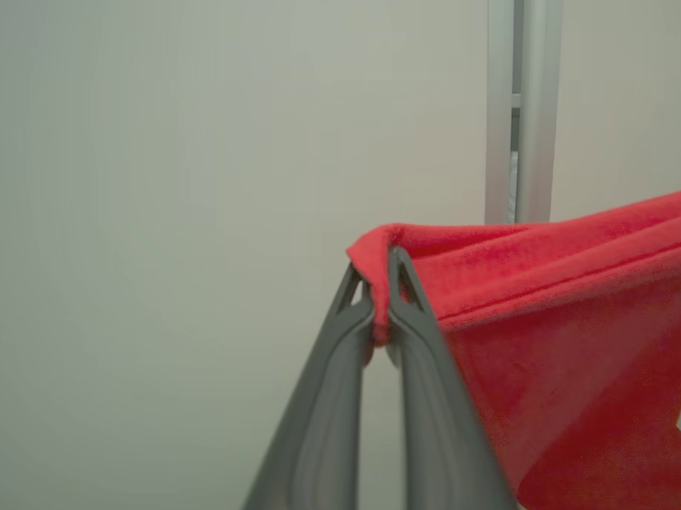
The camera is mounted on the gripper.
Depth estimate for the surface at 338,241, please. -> 42.0 cm.
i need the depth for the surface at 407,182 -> 40.5 cm.
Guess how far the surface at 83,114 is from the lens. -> 38.1 cm.
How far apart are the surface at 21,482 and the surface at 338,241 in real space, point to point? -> 52.0 cm.
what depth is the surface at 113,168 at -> 39.1 cm.
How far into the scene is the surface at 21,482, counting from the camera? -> 47.7 cm.
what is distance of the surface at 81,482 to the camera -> 48.0 cm.
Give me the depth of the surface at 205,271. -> 41.8 cm.
